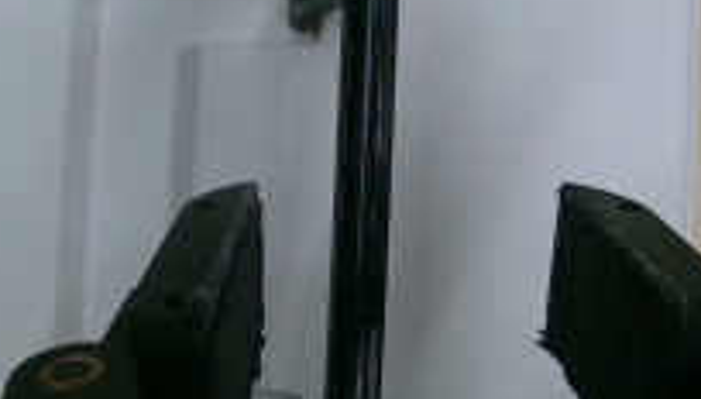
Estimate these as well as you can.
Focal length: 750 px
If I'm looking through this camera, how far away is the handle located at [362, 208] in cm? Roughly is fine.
13 centimetres
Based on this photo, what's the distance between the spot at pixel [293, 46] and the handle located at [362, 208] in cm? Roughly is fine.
6 centimetres
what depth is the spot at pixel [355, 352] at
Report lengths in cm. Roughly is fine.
13 centimetres
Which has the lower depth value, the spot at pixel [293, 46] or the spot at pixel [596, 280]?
The spot at pixel [596, 280]
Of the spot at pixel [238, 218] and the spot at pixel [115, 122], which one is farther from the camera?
The spot at pixel [115, 122]
